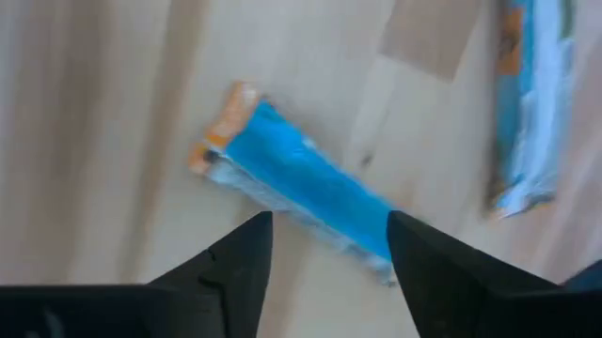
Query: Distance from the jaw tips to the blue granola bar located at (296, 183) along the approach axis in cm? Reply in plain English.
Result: Moving straight along its axis, the tool tip reaches the level of the blue granola bar located at (296, 183) after 2.1 centimeters.
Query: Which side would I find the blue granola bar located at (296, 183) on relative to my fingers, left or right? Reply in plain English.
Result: Relative to my fingers, the blue granola bar located at (296, 183) is on my left.
